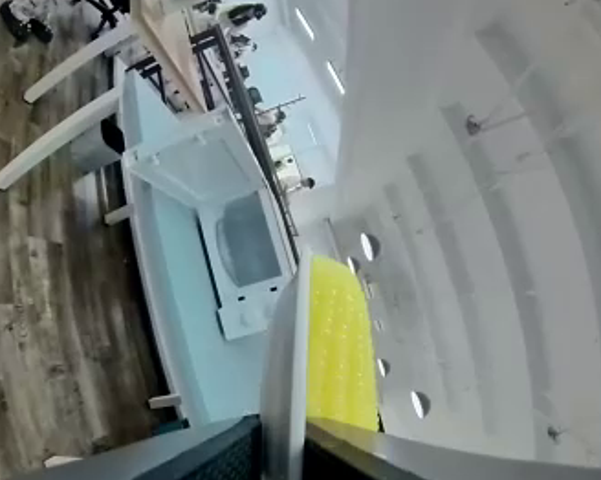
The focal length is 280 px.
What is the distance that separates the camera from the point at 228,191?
0.798 metres

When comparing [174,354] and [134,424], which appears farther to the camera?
[134,424]

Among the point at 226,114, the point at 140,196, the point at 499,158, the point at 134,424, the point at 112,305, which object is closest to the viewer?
the point at 226,114

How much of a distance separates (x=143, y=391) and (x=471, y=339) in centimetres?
511.9

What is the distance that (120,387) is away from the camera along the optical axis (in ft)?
3.479

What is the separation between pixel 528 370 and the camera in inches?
120.12

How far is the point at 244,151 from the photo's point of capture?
621 millimetres

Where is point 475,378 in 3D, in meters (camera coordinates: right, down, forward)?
(3.278, 2.403, 4.263)

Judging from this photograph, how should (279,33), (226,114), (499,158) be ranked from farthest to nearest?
(279,33)
(499,158)
(226,114)

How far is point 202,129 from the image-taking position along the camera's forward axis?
498mm

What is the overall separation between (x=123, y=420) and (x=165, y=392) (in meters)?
0.407

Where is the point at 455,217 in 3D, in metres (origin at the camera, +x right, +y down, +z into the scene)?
(2.581, -0.439, 4.420)

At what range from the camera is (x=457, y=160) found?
13.249 feet

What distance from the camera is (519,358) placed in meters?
3.240

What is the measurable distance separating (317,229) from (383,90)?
3774 millimetres

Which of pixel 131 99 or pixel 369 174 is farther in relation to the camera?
pixel 369 174

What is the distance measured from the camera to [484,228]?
12.291 feet

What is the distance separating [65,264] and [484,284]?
4.974 metres

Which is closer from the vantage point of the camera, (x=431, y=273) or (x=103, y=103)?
(x=103, y=103)

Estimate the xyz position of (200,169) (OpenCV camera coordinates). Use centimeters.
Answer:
(-23.2, -17.2, 63.3)

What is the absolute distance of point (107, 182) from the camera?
1.521 metres

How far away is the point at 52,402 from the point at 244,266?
3.004ft

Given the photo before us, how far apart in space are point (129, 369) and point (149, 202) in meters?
1.087
